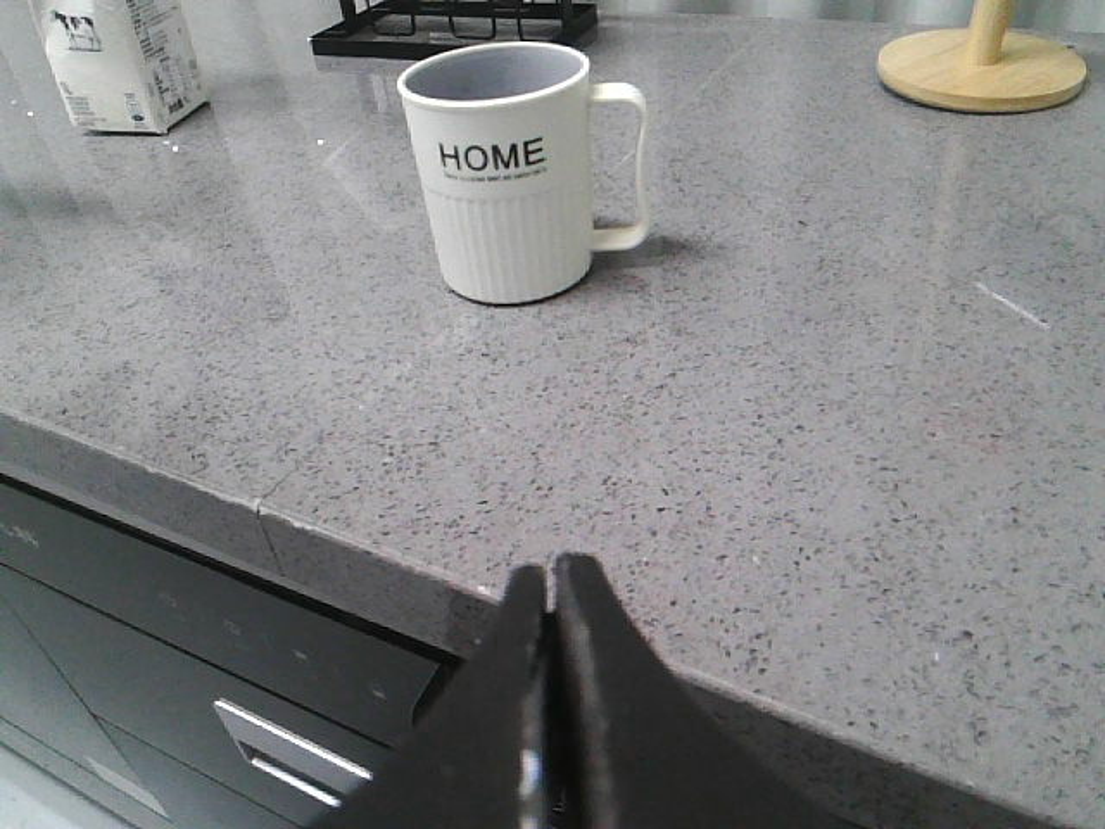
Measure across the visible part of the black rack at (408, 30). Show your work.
True span ≈ 24.4 cm
Edge pixels: (328, 29), (593, 29)
Apparent span = 593 - 328 = 265 px
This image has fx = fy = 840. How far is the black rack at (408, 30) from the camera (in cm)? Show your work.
Depth = focal length * true span / apparent span = 840 * 24.4 / 265 = 77.3 cm
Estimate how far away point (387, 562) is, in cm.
27.0
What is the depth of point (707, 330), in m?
0.356
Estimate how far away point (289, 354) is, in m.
0.376
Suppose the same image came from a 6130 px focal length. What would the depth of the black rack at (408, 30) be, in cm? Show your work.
Depth = focal length * true span / apparent span = 6130 * 24.4 / 265 = 564.4 cm
